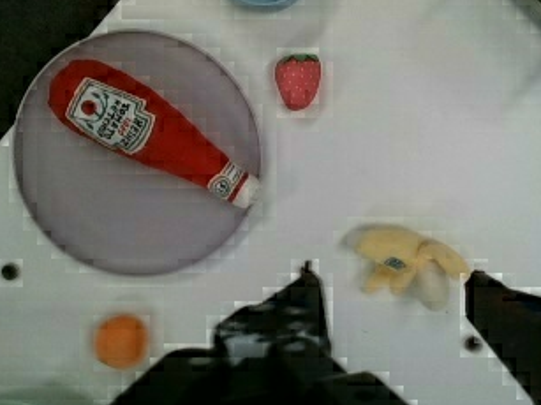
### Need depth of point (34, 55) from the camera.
The camera depth at point (34, 55) is 1.307 m.

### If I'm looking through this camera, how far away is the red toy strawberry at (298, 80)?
The red toy strawberry at (298, 80) has a depth from the camera of 0.551 m.

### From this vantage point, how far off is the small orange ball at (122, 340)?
From the viewpoint of this photo, the small orange ball at (122, 340) is 0.564 m away.

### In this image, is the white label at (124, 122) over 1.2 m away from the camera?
No

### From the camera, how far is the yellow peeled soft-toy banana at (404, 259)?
From where the picture was taken, the yellow peeled soft-toy banana at (404, 259) is about 0.559 m away.

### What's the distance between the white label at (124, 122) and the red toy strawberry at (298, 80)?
A straight line from the white label at (124, 122) to the red toy strawberry at (298, 80) would be 0.177 m long.

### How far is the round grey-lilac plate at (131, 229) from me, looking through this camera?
The distance from the camera to the round grey-lilac plate at (131, 229) comes out to 0.583 m.

